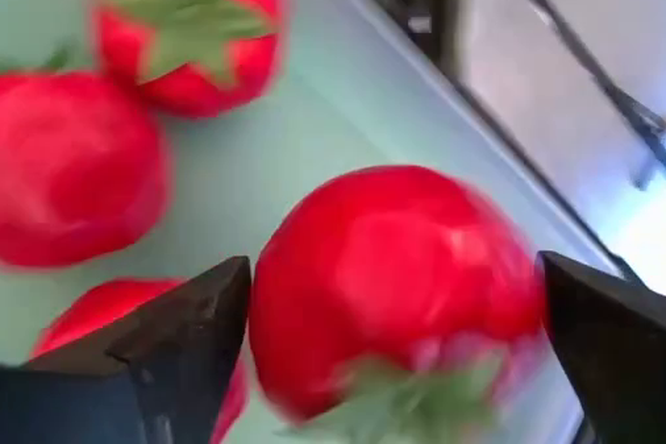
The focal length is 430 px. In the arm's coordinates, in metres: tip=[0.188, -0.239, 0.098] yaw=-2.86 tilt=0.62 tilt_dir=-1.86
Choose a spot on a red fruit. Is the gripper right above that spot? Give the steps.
Red fruit: pixel (45, 153)
Spot straight below the gripper: (384, 279)
Error right in the picture ≈ -0.085 m
Error up in the picture ≈ 0.032 m
Picture right, in the arm's axes = (cos(yaw), sin(yaw)) = (cos(-2.86), sin(-2.86)) = (-0.961, -0.278)
Picture up, in the arm's axes = (-sin(yaw), cos(yaw)) = (0.278, -0.961)
Move = error right × picture right + error up × picture up = -0.085 × (-0.961, -0.278) + 0.032 × (0.278, -0.961) = (0.091, -0.007) m
Goal = tip + move = (0.188, -0.239) + (0.091, -0.007) = (0.279, -0.246) m
Length of the move = √(0.091² + (-0.007)²) = 0.091 m
Lined up (within 0.02 m)? 0.091 ≥ 0.02, so no
